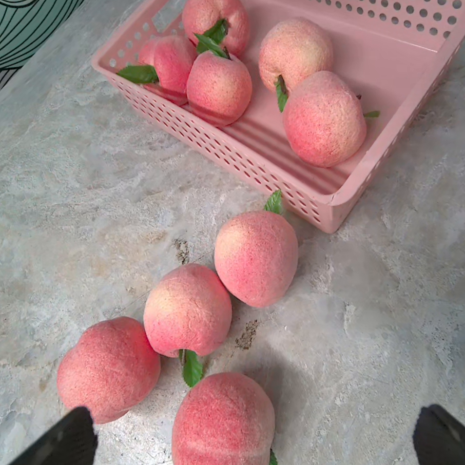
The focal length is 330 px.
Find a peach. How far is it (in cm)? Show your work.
Location: (225, 417)
Endpoints: (172, 430), (270, 447)
Apparent size = √((270 - 172)² + (447 - 430)²) = 99 px
Actual size ≈ 6.9 cm
Depth = focal length × actual size / apparent size = 330 × 6.9 / 99 = 23.0 cm
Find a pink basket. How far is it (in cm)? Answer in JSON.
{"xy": [394, 3], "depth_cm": 35.4}
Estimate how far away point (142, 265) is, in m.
0.361
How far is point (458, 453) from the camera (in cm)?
8.0
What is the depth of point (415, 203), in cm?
30.8
